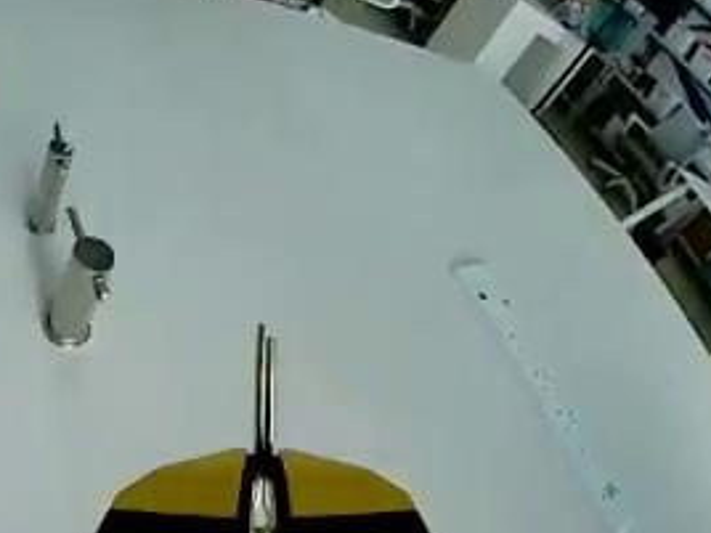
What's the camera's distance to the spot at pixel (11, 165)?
29 cm from the camera.
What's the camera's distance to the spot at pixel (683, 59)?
441 cm from the camera.
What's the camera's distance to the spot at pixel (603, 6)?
359 cm from the camera.
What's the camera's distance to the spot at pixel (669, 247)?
452 cm from the camera.
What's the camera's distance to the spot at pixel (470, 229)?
58 cm from the camera.
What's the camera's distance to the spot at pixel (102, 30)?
44 cm from the camera.
